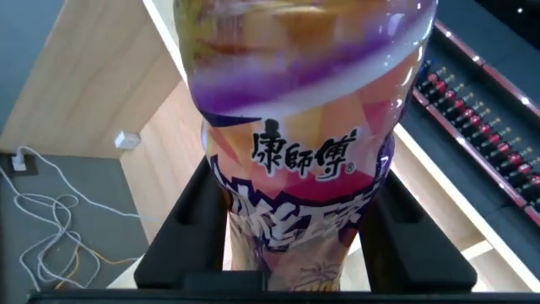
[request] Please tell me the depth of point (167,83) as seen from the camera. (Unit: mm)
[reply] 1233 mm
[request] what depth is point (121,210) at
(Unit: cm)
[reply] 130.3 cm
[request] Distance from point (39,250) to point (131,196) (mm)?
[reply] 435 mm
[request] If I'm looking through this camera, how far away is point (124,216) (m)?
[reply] 1.293 m
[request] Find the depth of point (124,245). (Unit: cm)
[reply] 120.5 cm
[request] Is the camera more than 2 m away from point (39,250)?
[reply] No
